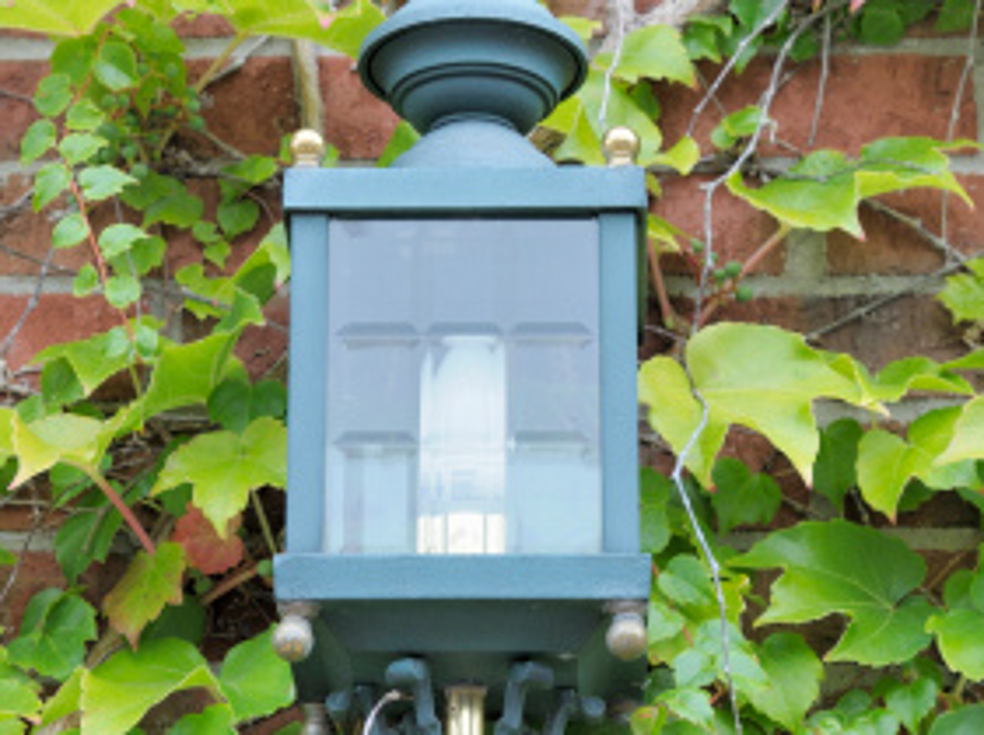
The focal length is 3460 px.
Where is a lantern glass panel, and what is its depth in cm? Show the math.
Pixel: (463, 386)
Edge pixels: (463, 551), (467, 218)
Span in the image = sqrt((467 - 463)^2 + (551 - 218)^2) = 333 px
Actual span ≈ 16.4 cm
Depth = focal length * actual span / span in the image = 3460 * 16.4 / 333 = 170.4 cm
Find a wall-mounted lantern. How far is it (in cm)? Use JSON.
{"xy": [463, 428], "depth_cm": 169.9}
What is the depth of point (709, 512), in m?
2.137
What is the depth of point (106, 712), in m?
1.909
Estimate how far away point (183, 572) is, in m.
2.091
